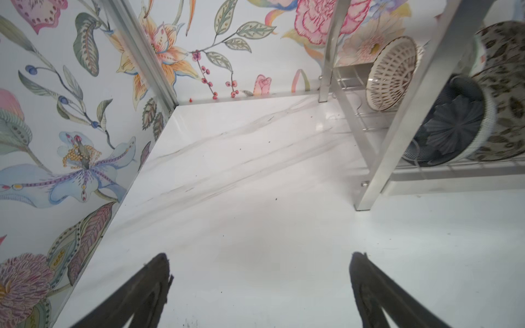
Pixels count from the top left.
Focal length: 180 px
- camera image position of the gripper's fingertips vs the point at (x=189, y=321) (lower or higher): higher
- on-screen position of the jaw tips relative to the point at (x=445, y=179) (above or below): below
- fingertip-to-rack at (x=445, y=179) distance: 262mm
